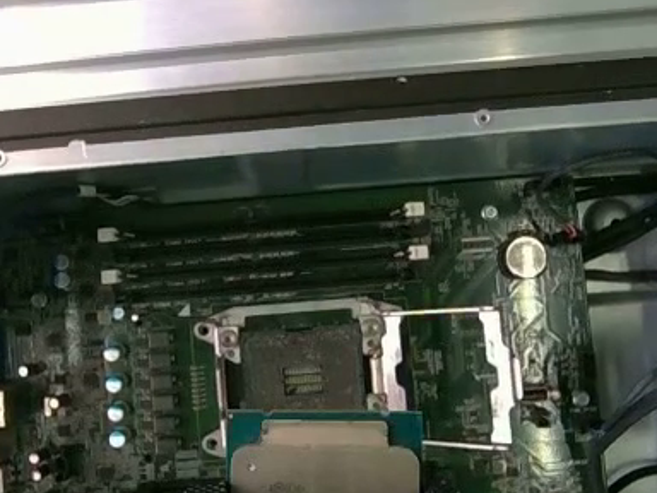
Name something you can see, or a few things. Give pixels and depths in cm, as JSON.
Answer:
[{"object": "cpu cover", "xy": [452, 374], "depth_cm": 33.7}]

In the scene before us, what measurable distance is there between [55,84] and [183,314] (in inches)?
5.76

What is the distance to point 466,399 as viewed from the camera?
0.34 metres

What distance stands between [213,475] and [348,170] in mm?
162

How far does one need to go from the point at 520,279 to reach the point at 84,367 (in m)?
0.22

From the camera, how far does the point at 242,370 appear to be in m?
0.33

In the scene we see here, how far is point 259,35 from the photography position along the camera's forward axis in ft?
1.20

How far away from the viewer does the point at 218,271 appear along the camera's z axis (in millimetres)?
333

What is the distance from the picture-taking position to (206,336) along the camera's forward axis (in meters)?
0.33

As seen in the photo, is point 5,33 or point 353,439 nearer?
point 353,439

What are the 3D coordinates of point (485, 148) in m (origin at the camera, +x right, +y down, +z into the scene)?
(0.061, -0.038, 0.270)

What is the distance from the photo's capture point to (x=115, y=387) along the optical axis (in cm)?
32.0

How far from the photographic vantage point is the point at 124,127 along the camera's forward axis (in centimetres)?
18.7

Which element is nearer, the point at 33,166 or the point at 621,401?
the point at 33,166

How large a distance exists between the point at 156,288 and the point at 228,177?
2.86 inches

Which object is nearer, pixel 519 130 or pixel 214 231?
pixel 519 130

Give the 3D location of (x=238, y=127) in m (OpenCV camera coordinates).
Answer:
(-0.025, -0.033, 0.189)

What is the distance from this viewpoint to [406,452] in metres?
0.16
